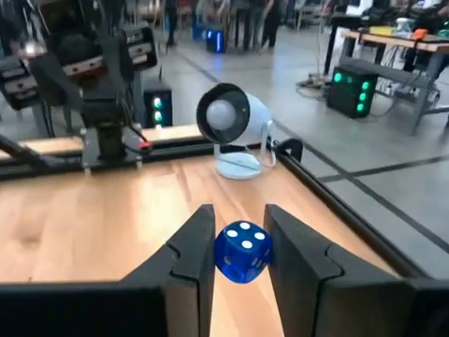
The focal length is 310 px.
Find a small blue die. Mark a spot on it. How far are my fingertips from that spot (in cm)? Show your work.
Where the fingertips would meet: at (243, 219), depth ≈ 10.9 cm
Small blue die: at (242, 253), depth ≈ 8.8 cm
Forward = object depth - fingertip depth = 8.8 - 10.9 = -2.1 cm
Right of the fingertips ≈ -0.2 cm
Down from the fingertips ≈ 0.6 cm
Distance = √(forward² + right² + down²) = √((-2.1)² + (-0.2)² + 0.6²) = 2.2 cm
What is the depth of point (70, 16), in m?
0.344
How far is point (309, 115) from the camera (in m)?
3.270
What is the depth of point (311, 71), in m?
4.632
